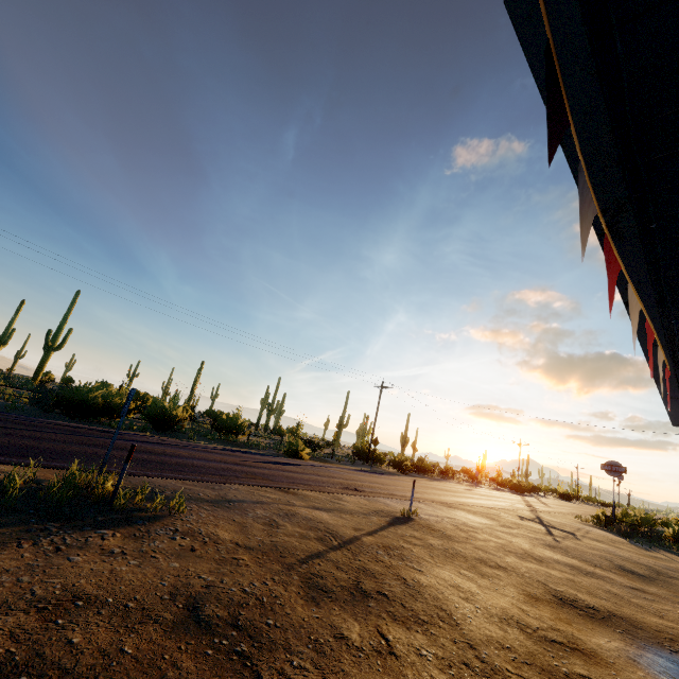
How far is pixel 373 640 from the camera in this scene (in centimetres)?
361

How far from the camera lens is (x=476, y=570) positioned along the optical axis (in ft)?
22.7

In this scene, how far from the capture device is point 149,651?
2.64m

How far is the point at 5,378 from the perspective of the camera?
25328 millimetres

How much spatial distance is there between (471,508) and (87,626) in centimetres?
1740

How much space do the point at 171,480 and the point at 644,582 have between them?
45.5 feet

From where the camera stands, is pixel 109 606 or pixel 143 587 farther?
pixel 143 587

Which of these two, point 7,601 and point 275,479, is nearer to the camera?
point 7,601

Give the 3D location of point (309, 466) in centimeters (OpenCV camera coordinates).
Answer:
(-161, 674, 1805)

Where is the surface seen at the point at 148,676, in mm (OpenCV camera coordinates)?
(-1364, 2399, 2418)

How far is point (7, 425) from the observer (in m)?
9.58

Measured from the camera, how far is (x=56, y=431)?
34.9ft

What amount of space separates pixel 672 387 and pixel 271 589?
6.48 metres

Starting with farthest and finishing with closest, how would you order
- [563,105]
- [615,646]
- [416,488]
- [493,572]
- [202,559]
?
[416,488] > [493,572] > [615,646] > [202,559] > [563,105]

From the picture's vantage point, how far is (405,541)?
772cm

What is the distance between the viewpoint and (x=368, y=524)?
8.38 meters

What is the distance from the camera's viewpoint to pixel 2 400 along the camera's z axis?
1495 centimetres

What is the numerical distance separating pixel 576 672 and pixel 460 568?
2828 mm

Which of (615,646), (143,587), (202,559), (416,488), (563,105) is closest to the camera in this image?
(563,105)

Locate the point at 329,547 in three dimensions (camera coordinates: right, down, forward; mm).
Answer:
(-179, 3704, 6031)

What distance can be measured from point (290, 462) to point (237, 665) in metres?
15.8

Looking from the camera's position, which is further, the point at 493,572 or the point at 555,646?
the point at 493,572

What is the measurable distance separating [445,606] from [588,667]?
173cm
